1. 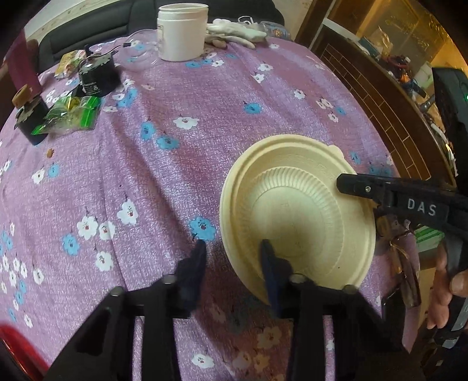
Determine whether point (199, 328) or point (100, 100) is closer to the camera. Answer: Point (199, 328)
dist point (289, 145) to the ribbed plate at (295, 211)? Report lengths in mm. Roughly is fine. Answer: About 66 mm
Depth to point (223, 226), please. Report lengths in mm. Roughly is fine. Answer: About 108 mm
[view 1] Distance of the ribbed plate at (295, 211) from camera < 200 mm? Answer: Yes
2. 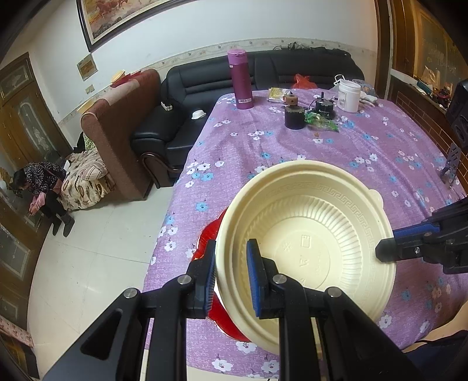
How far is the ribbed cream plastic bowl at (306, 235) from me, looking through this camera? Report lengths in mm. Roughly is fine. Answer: About 153 mm
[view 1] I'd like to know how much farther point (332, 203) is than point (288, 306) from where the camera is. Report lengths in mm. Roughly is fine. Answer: About 104 mm
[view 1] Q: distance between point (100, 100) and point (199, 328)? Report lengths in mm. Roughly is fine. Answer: About 300 mm
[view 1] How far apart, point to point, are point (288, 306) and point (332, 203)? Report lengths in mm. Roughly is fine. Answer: About 137 mm
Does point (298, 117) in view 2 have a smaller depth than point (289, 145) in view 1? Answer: No
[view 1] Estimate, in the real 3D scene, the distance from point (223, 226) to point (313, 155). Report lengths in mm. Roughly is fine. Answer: About 113 mm
